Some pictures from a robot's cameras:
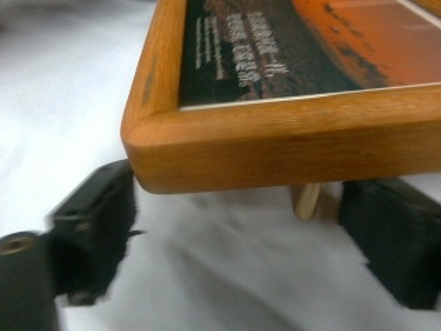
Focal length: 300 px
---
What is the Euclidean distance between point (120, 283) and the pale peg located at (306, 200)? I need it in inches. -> around 3.0 inches
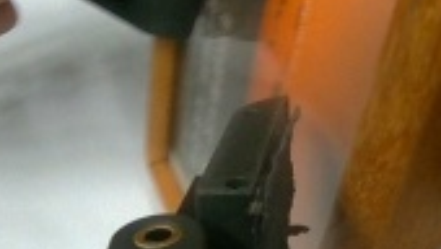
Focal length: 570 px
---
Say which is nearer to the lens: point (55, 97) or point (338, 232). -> point (338, 232)
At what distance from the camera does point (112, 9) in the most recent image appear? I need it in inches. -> around 6.5 inches
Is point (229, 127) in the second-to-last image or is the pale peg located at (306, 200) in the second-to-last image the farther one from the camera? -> the pale peg located at (306, 200) in the second-to-last image
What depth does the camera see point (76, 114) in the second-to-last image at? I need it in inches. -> around 6.2 inches
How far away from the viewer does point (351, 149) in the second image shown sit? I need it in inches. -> around 3.4 inches
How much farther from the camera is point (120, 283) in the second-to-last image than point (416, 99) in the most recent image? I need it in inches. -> 1.6 inches
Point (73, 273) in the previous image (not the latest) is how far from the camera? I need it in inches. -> around 2.6 inches
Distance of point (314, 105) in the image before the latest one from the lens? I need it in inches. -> around 2.7 inches
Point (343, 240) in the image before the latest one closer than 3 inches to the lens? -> no
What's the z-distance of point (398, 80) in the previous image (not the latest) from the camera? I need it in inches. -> around 3.3 inches
